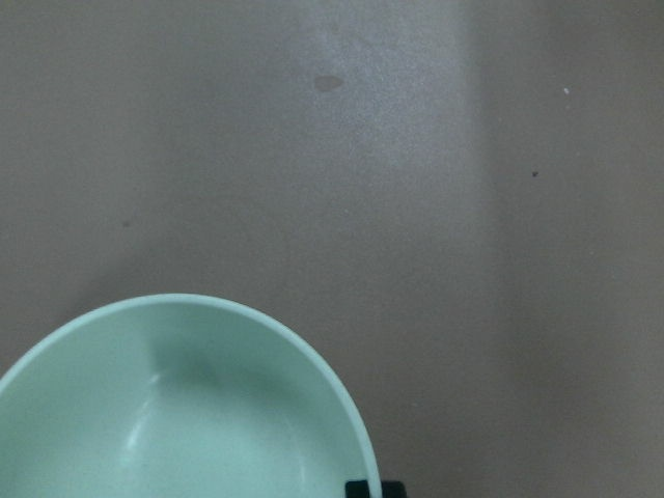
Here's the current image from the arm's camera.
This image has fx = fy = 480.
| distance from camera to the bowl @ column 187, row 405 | 19.6 cm |
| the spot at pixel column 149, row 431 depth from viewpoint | 19.5 cm |
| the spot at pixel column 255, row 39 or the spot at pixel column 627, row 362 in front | the spot at pixel column 627, row 362 |
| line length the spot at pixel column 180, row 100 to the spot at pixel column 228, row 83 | 2.4 cm |
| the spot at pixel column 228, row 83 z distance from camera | 22.7 cm |
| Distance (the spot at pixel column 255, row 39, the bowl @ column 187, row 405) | 16.9 cm |
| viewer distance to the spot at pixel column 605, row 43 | 22.5 cm |
